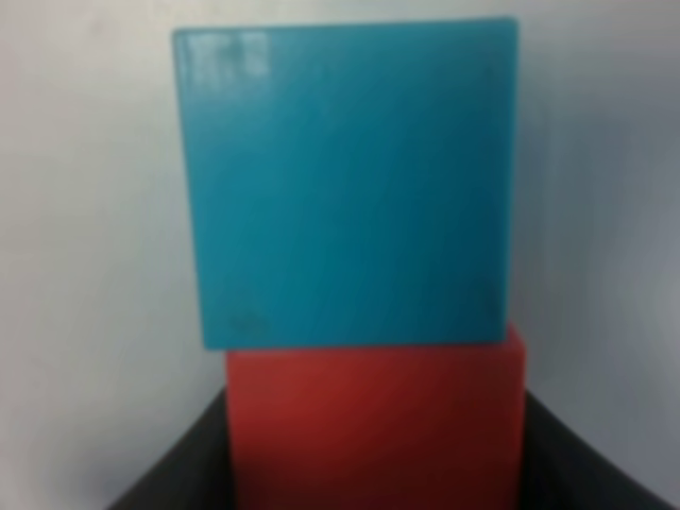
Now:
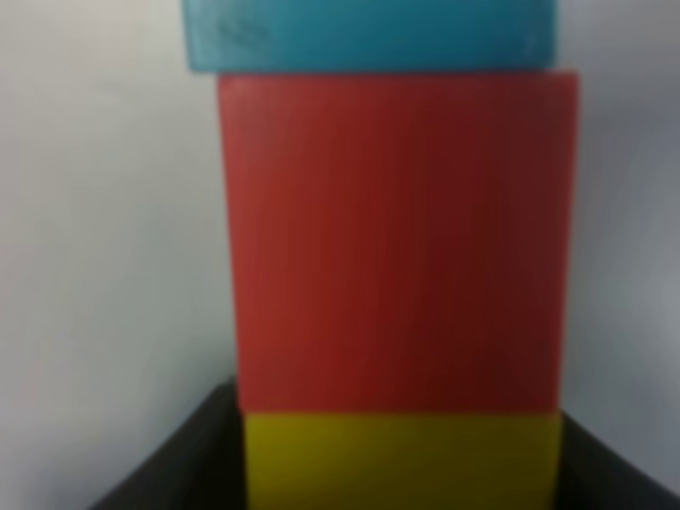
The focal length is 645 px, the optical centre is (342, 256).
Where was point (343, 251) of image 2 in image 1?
[327, 454]
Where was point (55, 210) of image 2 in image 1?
[82, 377]
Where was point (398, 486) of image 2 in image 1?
out of view
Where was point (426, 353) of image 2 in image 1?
out of view
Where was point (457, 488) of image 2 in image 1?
out of view
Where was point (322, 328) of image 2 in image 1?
out of view
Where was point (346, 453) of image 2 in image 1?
out of view
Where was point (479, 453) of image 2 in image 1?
out of view
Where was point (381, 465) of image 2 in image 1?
out of view
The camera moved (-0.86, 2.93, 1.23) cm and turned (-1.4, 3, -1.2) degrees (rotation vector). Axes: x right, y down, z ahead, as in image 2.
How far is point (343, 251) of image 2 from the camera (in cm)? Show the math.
In image 1: (327, 454)
Lens distortion: small
With the camera's turn undone = (327, 454) rotated by (1.4, -3, 1.2) degrees = (289, 437)
Shift in y = 437 - 251 = 186 px
Pixels from centre = 437 - 256 = 181 px
Depth = (focal length × move down - pixels from centre × move ahead) / shift = (645 × 2.93 - 181 × 1.23) / 186 = (1889.85 - 222.63) / 186 = 1667.22 / 186 = 9.0 cm
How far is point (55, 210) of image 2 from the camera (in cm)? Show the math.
In image 1: (82, 377)
Lens distortion: small
With the camera's turn undone = (82, 377) rotated by (1.4, -3, 1.2) degrees = (41, 357)
Shift in y = 357 - 210 = 147 px
Pixels from centre = 357 - 256 = 101 px
Depth = (focal length × move down - pixels from centre × move ahead) / shift = (645 × 2.93 - 101 × 1.23) / 147 = (1889.85 - 124.23) / 147 = 1765.62 / 147 = 12.0 cm
